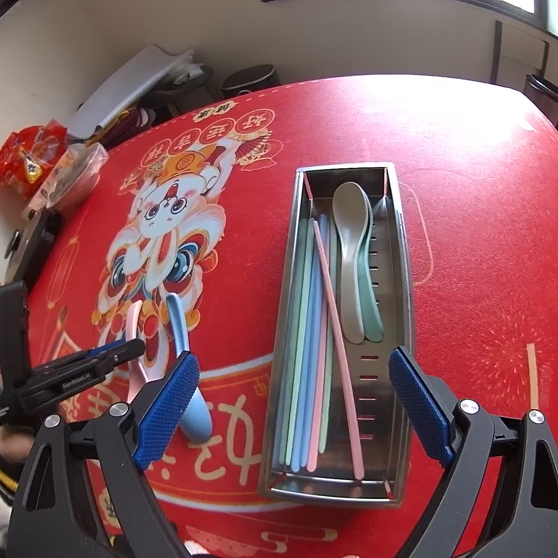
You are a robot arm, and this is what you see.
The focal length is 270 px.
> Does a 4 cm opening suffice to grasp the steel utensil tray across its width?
No.
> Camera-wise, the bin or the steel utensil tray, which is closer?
steel utensil tray
